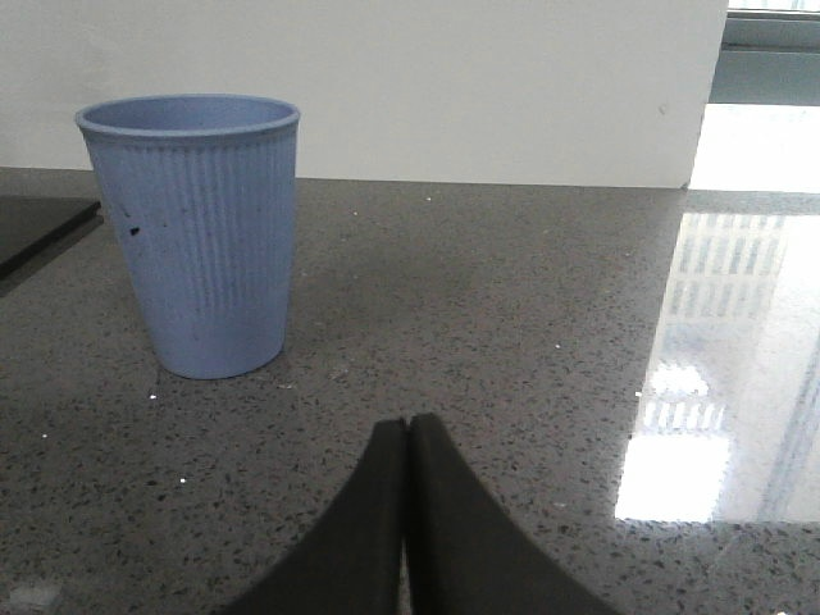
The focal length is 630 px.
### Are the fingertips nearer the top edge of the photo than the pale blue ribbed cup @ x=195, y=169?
no

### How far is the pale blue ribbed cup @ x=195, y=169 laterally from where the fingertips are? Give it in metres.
0.076 left

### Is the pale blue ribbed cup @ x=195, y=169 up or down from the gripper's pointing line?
up

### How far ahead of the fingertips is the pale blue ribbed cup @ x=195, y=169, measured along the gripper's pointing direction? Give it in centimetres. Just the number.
12.5

